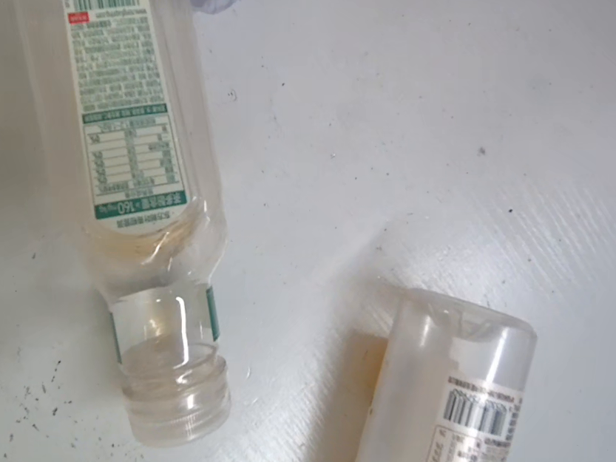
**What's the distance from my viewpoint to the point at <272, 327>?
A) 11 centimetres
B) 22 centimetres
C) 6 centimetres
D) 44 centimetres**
B

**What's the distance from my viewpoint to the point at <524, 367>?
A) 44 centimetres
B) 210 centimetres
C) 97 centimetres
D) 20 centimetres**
D

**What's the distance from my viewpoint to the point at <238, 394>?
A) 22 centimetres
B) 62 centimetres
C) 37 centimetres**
A

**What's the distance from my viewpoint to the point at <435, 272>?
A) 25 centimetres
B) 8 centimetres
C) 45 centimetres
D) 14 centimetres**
A

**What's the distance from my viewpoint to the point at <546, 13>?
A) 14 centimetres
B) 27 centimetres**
B

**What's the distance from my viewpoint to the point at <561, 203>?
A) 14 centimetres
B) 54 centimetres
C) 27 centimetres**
C

